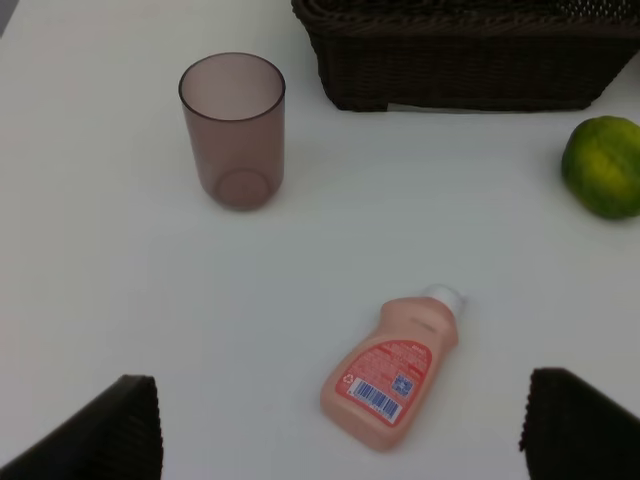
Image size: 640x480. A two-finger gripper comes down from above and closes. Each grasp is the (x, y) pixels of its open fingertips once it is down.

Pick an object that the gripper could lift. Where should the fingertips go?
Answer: [[169, 121], [300, 114]]

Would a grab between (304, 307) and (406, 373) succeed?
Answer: No

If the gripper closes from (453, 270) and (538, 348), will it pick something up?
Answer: No

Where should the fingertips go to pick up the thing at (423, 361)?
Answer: [[353, 330], [450, 391]]

